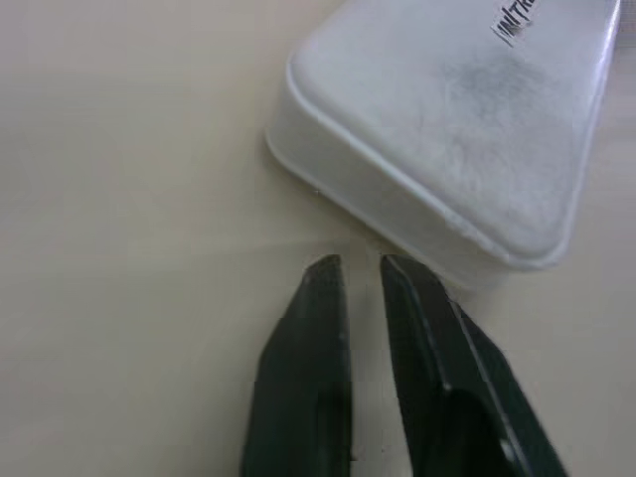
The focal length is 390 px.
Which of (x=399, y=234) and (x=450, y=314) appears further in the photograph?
(x=399, y=234)

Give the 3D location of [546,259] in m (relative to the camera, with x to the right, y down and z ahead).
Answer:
(0.054, 0.004, 0.092)

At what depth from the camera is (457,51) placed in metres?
0.110

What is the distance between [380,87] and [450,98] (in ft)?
0.066

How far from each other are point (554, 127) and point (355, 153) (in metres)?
0.061

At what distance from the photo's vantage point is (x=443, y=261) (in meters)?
0.108

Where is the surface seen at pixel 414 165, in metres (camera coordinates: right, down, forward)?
(0.022, -0.017, 0.090)

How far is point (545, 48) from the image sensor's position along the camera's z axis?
0.125m

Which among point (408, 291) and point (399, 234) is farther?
point (399, 234)

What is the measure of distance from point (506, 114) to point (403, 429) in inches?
3.33

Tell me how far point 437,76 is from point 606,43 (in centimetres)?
8.8

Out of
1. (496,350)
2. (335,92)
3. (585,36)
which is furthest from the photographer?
(585,36)

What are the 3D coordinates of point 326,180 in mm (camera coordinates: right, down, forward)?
(2, -16, 106)

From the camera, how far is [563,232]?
0.096 meters

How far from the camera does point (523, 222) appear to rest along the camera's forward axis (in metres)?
0.091

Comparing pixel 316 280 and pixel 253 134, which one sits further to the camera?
pixel 253 134

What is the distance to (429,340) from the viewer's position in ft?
0.208

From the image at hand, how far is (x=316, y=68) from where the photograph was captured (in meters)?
0.093

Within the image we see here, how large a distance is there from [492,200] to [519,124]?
0.101 feet

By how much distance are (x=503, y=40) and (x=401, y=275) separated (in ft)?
0.292

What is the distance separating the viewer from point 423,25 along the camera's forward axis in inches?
4.37

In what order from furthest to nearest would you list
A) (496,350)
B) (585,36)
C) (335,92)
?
1. (585,36)
2. (335,92)
3. (496,350)

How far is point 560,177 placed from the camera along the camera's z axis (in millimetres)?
101
